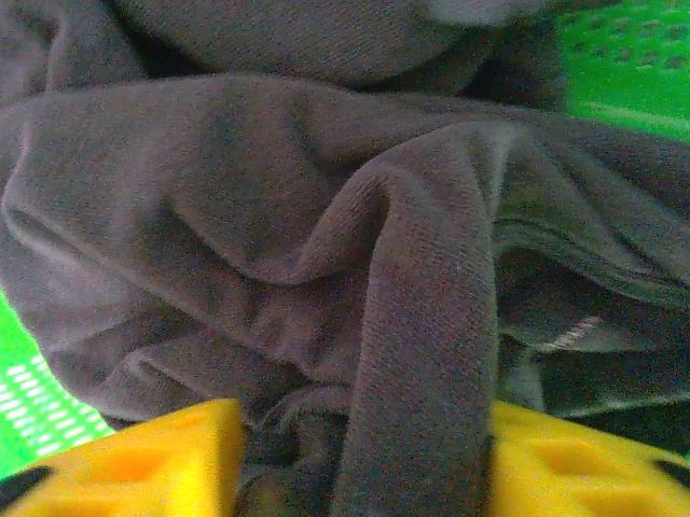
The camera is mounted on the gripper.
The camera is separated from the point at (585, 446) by 68 millimetres.
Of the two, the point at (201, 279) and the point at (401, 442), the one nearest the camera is the point at (401, 442).
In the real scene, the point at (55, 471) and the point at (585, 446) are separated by 82 millimetres, point to point.
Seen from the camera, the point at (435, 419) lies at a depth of 65 millimetres.
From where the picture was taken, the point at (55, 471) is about 62 millimetres away.
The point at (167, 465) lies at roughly 64 millimetres from the camera.
